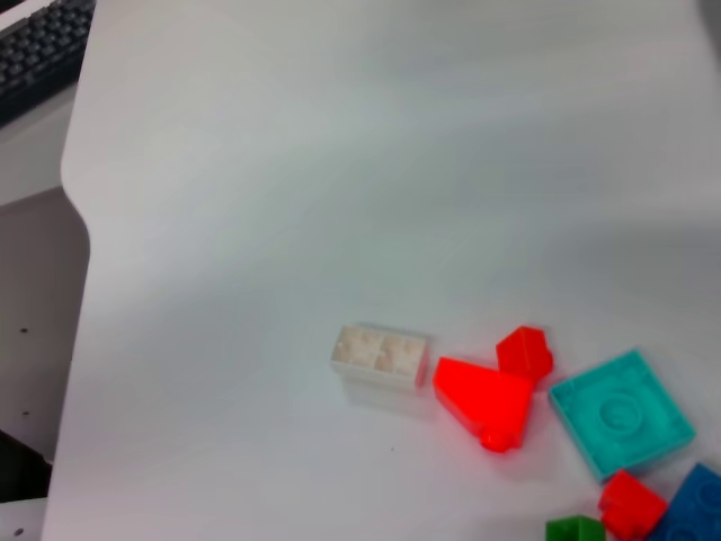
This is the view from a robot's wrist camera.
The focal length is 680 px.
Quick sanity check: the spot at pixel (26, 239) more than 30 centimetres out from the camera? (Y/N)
Y.
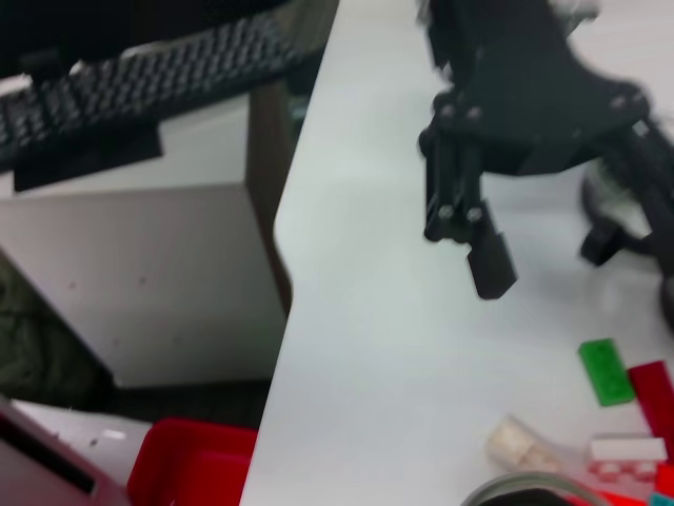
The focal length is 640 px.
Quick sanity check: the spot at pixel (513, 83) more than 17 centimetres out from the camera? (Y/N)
Y.
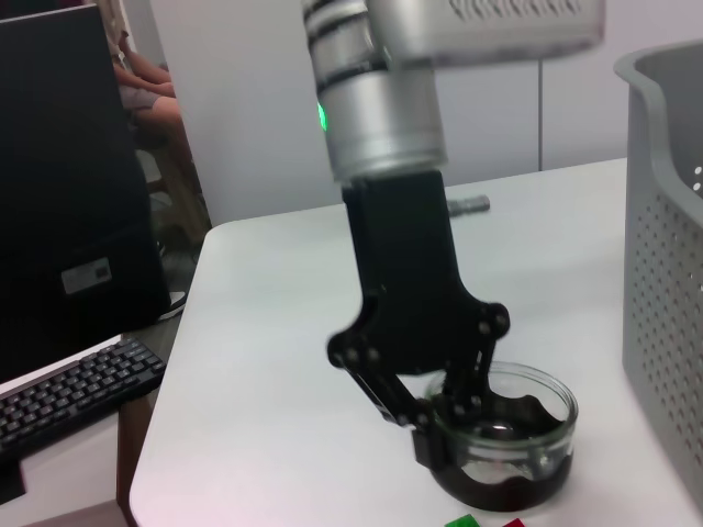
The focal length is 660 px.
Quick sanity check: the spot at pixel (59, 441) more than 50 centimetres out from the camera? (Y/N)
Y.
